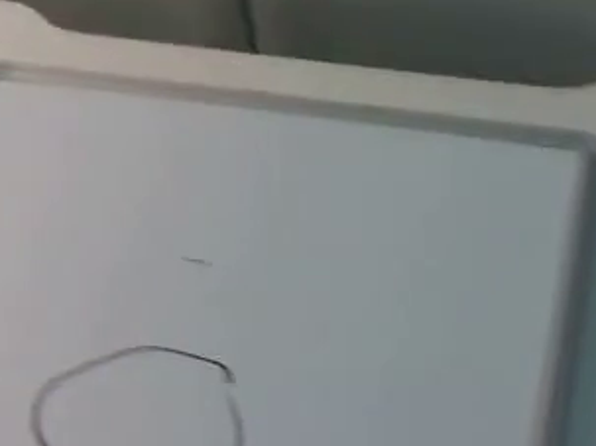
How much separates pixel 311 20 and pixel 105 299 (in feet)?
1.02

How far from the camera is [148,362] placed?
57.5 cm

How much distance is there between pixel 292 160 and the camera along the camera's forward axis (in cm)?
68.8

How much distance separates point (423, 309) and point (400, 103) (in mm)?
180

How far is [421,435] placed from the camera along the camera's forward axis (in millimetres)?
524

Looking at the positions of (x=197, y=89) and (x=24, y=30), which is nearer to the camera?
(x=197, y=89)

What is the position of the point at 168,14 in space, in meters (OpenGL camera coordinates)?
(-0.090, 0.146, -0.888)

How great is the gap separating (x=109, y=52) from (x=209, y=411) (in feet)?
1.05

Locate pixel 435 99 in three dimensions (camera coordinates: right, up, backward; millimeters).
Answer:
(82, 74, -724)

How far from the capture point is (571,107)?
714 mm

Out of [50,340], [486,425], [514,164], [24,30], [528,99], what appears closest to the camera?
[486,425]

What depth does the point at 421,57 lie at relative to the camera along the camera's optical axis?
83.4cm

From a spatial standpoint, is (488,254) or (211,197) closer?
(488,254)

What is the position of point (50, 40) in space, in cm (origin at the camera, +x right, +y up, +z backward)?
(-15.6, 11.5, -80.9)

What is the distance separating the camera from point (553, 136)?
0.68 metres

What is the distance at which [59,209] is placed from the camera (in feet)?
2.21

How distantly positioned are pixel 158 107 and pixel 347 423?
0.28 metres

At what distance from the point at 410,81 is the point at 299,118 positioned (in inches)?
2.95

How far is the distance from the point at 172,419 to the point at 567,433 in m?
0.18

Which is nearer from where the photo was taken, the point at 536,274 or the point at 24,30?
the point at 536,274

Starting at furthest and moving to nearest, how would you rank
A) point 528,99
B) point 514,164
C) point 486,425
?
point 528,99 > point 514,164 > point 486,425

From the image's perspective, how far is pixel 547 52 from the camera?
31.40 inches

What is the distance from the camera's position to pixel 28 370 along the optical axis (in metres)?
0.58
